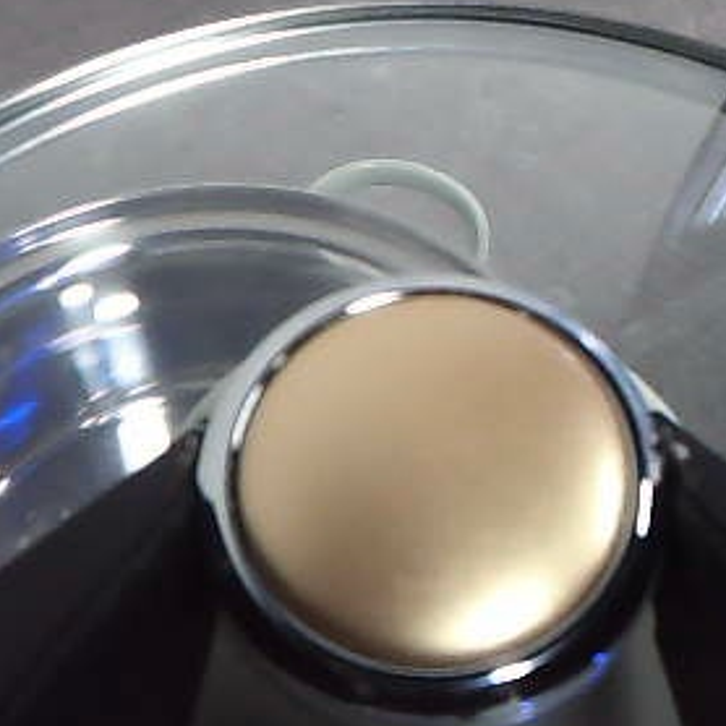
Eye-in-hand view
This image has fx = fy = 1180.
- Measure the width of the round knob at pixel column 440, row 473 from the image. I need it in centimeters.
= 3.4
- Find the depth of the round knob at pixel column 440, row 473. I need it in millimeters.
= 102
